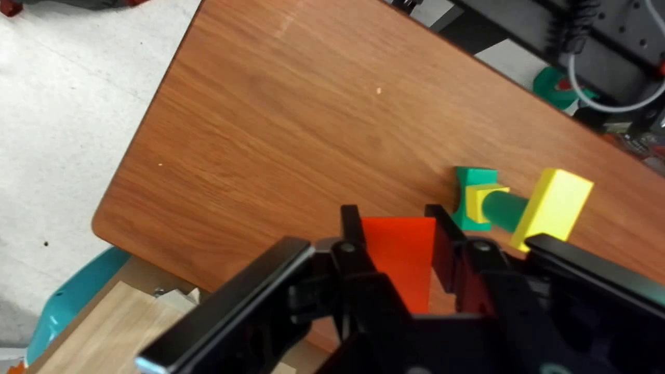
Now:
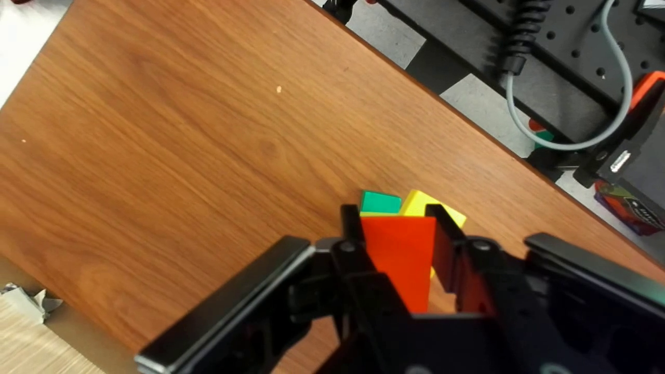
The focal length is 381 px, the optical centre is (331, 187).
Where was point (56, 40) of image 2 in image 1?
[177, 71]
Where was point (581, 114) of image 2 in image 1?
[627, 80]
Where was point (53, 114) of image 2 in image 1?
[184, 137]
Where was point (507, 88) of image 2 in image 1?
[569, 65]
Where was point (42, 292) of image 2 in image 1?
[195, 290]
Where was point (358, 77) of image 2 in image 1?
[445, 72]
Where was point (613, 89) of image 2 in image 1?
[653, 55]
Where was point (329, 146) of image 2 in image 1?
[426, 133]
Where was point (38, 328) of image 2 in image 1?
hidden
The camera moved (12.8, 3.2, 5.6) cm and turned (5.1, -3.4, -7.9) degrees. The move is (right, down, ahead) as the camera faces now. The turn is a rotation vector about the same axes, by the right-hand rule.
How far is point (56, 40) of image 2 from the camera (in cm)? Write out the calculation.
Same point in image 1: (177, 71)
Lens distortion: small
Corrected for the turn = (177, 71) rotated by (-5.1, 3.4, 7.9) degrees = (220, 92)
Shift in x = 220 - 56 = 164 px
Pixels from centre = 220 - 331 = -111 px
Depth = (focal length * move right - pixels from centre * move ahead) / shift = (381 * 12.8 - (-111) * 5.6) / 164 = (4876.8 - (-621.6)) / 164 = 5498.4 / 164 = 33.5 cm
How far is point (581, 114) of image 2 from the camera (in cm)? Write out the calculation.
Same point in image 1: (627, 80)
Lens distortion: small
Corrected for the turn = (627, 80) rotated by (-5.1, 3.4, 7.9) degrees = (670, 156)
Shift in x = 670 - 581 = 89 px
Pixels from centre = 670 - 331 = 339 px
Depth = (focal length * move right - pixels from centre * move ahead) / shift = (381 * 12.8 - 339 * 5.6) / 89 = (4876.8 - 1898.4) / 89 = 2978.4 / 89 = 33.5 cm
